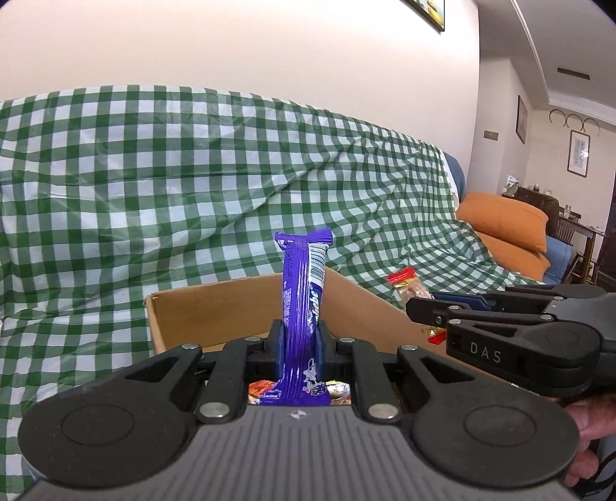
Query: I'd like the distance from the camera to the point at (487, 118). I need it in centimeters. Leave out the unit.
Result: 227
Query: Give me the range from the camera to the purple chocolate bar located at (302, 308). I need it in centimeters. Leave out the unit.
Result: 15
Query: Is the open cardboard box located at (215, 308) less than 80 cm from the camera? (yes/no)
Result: yes
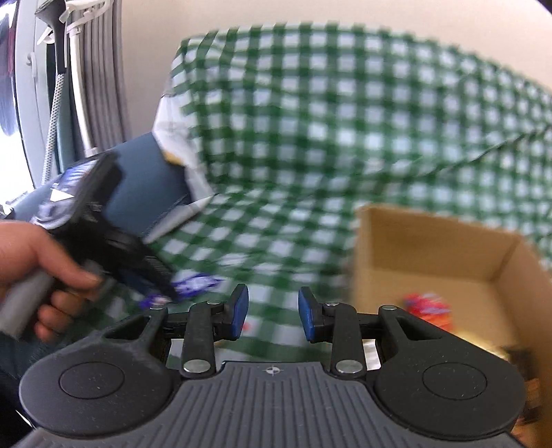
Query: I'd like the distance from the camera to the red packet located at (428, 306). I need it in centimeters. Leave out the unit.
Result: 27
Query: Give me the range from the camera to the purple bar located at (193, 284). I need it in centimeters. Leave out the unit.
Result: 35
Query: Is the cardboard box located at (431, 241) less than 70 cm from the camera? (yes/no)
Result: yes
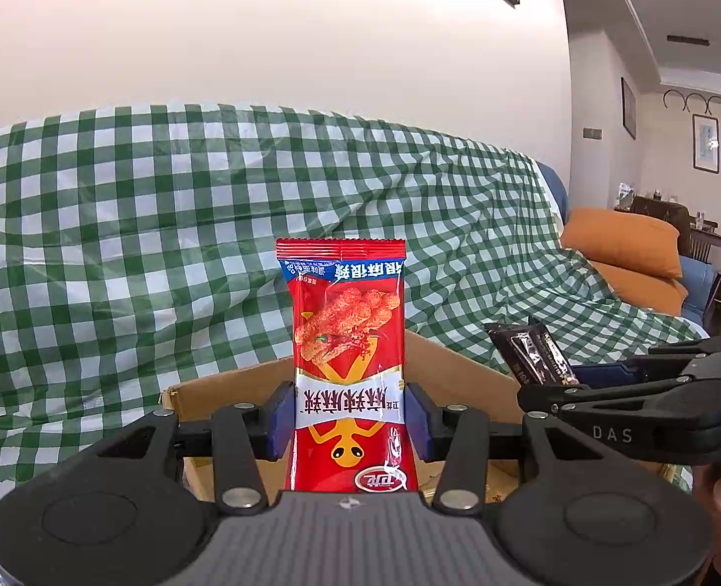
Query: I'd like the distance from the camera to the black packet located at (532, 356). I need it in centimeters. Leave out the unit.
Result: 22
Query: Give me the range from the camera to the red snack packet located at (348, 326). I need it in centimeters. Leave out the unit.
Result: 16
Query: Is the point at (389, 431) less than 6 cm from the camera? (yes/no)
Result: no
